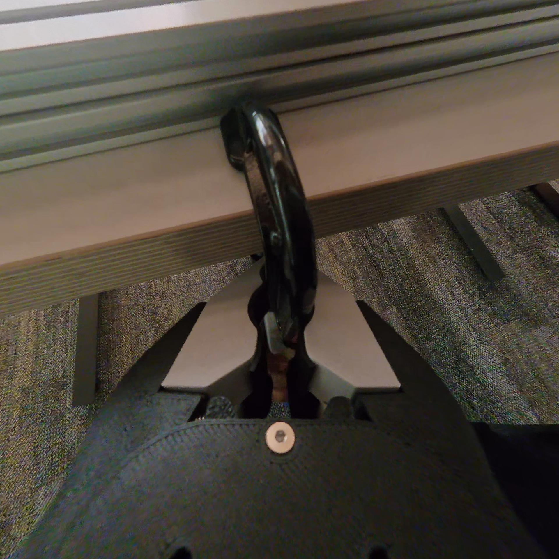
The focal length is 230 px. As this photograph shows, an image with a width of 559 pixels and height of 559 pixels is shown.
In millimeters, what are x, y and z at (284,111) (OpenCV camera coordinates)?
(2, -77, 107)

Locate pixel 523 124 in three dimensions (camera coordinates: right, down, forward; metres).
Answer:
(0.109, -0.069, 0.104)

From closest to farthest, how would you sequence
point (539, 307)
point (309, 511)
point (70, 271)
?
1. point (309, 511)
2. point (70, 271)
3. point (539, 307)

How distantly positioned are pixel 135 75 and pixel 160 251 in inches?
2.36

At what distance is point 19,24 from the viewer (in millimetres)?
72

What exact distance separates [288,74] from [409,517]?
5.35 inches

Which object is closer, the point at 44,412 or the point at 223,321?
the point at 223,321

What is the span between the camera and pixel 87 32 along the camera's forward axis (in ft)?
0.23

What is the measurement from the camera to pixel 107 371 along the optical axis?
711mm

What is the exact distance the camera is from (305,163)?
0.10 m

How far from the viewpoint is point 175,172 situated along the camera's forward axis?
9.2cm

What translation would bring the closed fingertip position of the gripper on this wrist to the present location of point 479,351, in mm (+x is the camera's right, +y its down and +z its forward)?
(639, 246, 595)

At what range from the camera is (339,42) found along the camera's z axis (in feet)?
0.30

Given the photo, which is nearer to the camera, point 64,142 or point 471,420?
point 64,142

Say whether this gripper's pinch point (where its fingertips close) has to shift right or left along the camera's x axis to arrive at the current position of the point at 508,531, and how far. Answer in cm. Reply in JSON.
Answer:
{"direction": "right", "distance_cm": 4.0}

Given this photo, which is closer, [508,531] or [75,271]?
[508,531]

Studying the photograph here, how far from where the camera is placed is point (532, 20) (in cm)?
10.9

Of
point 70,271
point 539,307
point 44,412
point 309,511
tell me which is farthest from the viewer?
point 539,307

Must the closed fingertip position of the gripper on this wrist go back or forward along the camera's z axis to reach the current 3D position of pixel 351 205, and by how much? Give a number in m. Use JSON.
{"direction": "back", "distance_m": 0.053}

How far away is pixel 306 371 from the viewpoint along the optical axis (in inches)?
2.85

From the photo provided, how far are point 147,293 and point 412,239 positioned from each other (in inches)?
39.27

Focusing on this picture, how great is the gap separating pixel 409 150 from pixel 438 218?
105.3 cm

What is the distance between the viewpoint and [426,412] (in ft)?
0.19

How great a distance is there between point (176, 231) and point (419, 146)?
0.343 ft

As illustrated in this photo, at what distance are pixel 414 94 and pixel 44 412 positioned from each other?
1.03 meters

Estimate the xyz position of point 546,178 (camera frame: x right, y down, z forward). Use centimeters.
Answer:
(14.1, -5.4, 12.4)

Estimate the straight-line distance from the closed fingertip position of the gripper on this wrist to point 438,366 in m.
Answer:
0.81
